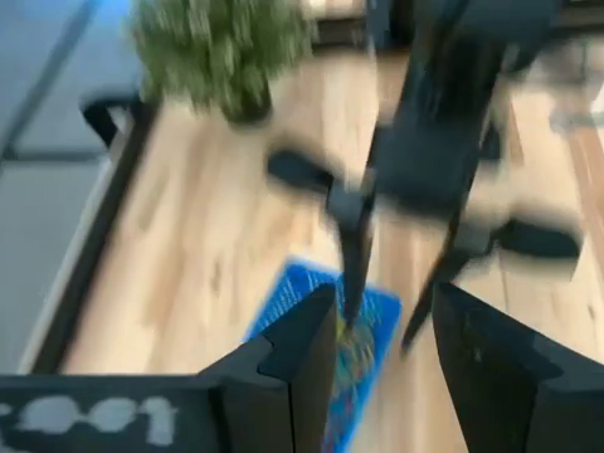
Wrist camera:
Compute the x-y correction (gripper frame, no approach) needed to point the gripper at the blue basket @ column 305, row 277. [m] 0.055 to the left / 0.118 down
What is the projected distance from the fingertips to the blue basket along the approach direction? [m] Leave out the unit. 0.251
